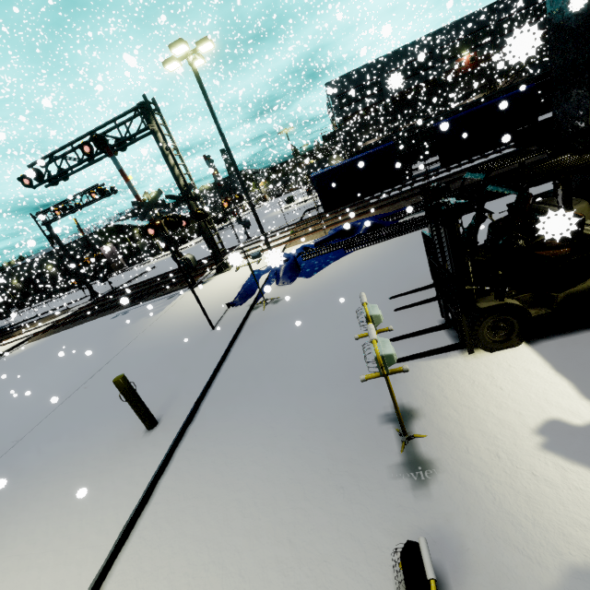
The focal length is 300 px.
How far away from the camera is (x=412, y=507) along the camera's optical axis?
9.46ft

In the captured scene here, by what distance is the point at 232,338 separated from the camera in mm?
7895

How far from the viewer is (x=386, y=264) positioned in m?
8.97

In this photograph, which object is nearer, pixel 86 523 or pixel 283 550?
pixel 283 550

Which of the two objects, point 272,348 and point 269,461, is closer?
point 269,461

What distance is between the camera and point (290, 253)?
1425cm

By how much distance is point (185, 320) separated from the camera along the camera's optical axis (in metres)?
10.9

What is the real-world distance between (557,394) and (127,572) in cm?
529

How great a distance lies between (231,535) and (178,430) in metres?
2.25

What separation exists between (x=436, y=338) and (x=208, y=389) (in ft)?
15.0

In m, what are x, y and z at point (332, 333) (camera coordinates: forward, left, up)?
(6.46, -0.82, -0.84)

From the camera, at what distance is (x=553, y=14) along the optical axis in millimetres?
5117

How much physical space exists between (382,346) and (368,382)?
2.28m

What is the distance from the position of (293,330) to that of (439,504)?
15.7 feet

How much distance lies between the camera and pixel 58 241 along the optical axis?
90.8ft

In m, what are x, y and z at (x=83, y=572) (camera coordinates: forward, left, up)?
(3.37, 2.42, -3.17)

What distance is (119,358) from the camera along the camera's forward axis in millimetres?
9836

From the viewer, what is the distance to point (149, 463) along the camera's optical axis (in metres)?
4.62

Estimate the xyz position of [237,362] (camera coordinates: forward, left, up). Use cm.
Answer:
(684, 134, -157)

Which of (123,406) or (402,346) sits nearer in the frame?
(402,346)

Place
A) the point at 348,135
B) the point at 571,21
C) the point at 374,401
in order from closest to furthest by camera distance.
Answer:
1. the point at 374,401
2. the point at 571,21
3. the point at 348,135

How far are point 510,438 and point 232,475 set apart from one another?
338 centimetres

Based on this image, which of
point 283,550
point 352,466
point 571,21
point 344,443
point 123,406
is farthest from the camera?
point 123,406
